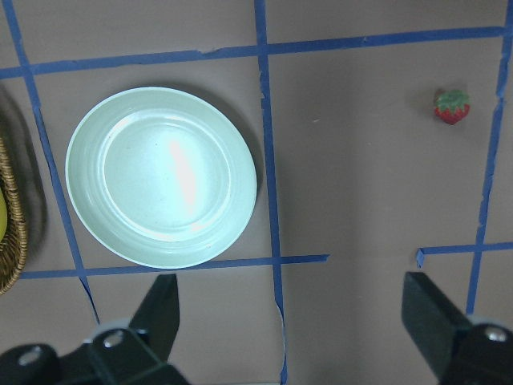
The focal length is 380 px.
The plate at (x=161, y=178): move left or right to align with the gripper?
right

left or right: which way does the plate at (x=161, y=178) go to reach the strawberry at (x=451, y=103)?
right

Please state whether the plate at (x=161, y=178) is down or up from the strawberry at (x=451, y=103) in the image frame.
down

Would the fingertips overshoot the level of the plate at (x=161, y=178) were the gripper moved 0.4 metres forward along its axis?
yep

